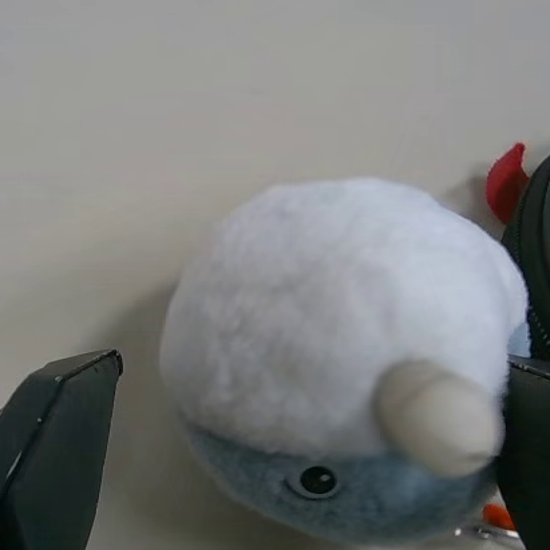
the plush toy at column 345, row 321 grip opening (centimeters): 5.8
